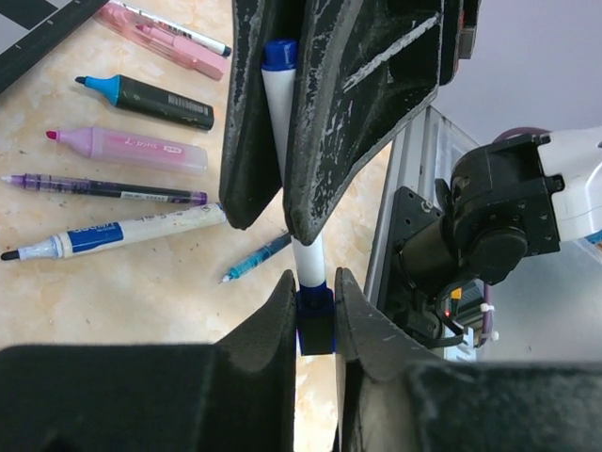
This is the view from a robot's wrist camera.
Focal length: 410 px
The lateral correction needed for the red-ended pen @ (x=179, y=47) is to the left.
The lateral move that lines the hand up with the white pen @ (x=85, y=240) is 0.133 metres to the left.
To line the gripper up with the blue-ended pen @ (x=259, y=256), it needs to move 0.045 metres to the left.
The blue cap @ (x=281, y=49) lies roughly 0.083 metres from the fingertips.
